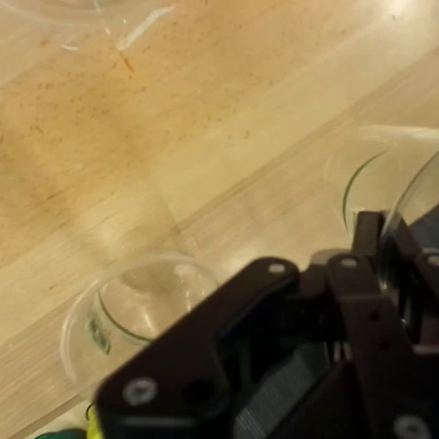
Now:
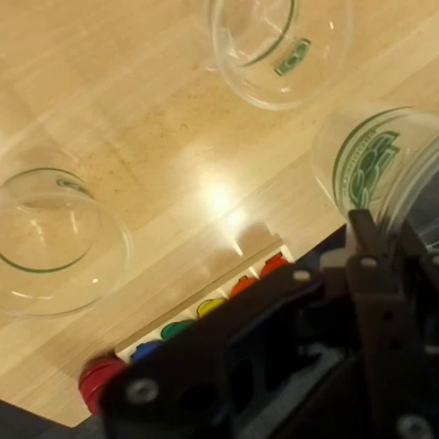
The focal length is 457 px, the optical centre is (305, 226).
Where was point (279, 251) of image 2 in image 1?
hidden
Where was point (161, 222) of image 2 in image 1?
[17, 273]
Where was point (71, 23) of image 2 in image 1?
out of view
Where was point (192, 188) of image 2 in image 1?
[61, 223]
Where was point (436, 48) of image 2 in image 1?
[424, 38]
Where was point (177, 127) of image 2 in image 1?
[26, 127]
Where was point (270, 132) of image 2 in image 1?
[178, 144]
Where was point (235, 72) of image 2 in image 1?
[110, 52]
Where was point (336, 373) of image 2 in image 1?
on the gripper
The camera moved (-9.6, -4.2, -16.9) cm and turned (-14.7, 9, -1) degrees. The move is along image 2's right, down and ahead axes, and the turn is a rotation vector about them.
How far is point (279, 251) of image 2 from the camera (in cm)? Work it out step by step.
Same point in image 1: hidden, so can't triangulate
Estimated depth ≈ 51.5 cm
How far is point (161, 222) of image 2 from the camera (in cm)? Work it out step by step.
Same point in image 1: (17, 273)
Lens distortion: small
With the camera's turn undone = (17, 273) rotated by (14.7, -9, 1) degrees = (-98, 147)
Parallax in x = -98 − 161 = -259 px
Pixels from centre = -98 − 305 = -403 px
Depth = (focal length × move right − pixels from centre × move ahead) ÷ parallax = (457 × (-9.6) − (-403) × (-16.9)) ÷ (-259) = (-4387.2 − 6810.7) ÷ (-259) = -11197.9 ÷ (-259) = 43.2 cm
